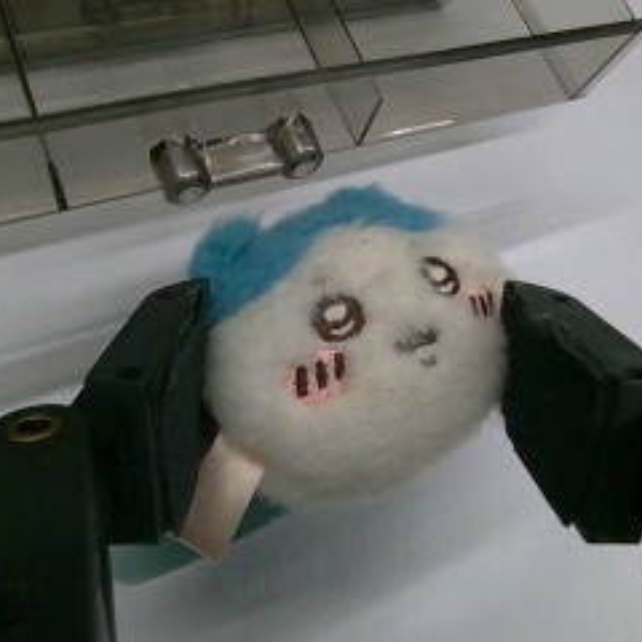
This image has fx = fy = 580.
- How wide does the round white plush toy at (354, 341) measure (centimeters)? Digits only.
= 4.4
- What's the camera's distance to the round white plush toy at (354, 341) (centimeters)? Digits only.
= 7.9
